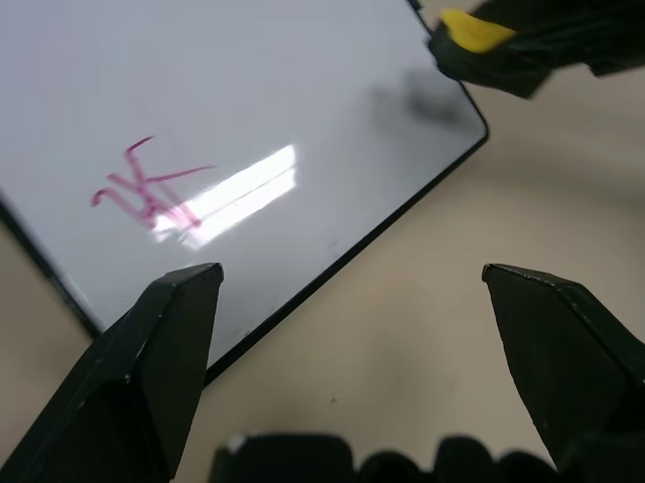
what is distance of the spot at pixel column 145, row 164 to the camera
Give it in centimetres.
Approximately 15.3 centimeters
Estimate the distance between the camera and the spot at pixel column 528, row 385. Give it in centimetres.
Approximately 8.1 centimeters
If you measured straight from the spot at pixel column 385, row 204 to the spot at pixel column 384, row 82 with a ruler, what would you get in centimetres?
Approximately 7.8 centimeters
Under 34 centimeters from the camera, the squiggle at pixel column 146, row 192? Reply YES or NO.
YES
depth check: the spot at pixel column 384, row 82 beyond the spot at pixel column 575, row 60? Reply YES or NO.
YES
